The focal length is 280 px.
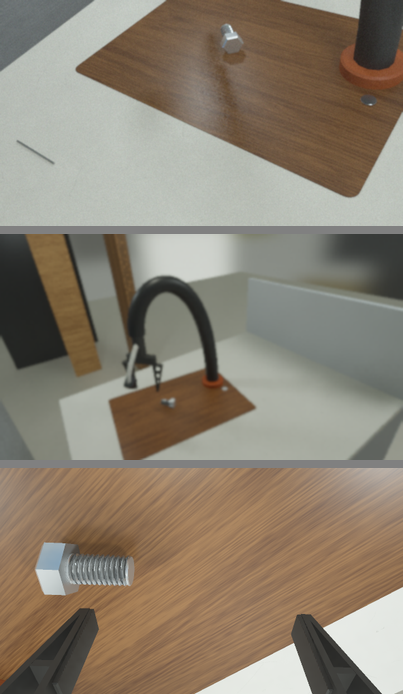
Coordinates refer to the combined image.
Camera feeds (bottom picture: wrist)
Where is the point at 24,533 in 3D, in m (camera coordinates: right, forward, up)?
(-0.113, 0.177, 0.031)

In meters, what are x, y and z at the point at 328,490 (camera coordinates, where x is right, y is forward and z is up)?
(0.075, 0.163, 0.053)

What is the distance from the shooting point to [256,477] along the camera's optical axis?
0.16 metres

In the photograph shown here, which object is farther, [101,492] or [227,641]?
[227,641]

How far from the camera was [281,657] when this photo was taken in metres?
0.25

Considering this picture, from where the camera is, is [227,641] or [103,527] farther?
[227,641]

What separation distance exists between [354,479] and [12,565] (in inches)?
8.89

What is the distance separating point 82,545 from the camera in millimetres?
182

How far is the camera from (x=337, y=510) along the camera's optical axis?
0.17m

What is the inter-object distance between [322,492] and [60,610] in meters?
0.20

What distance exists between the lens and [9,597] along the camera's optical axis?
207 mm

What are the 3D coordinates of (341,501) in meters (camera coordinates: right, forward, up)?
(0.085, 0.167, 0.048)

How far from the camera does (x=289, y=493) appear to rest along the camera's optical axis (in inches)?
6.45

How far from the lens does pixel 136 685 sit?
0.888 feet

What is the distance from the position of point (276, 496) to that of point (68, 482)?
121 millimetres

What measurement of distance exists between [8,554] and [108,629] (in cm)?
8.9

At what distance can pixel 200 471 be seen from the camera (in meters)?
0.16

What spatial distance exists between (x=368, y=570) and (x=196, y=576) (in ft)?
0.40

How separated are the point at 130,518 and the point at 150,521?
0.48 inches

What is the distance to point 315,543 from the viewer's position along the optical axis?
18.3 cm

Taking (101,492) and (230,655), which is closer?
(101,492)
